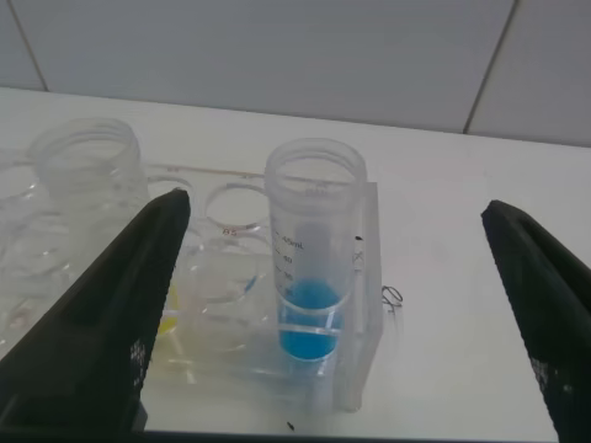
Which one is more in the foreground, the surface at x=520, y=300 or the surface at x=373, y=186?
=> surface at x=520, y=300
the surface at x=11, y=145 vs the surface at x=54, y=366, which is further away
=> surface at x=11, y=145
Let me know the depth of the surface at x=80, y=30. (in cm) Just the number.
=> 34.1
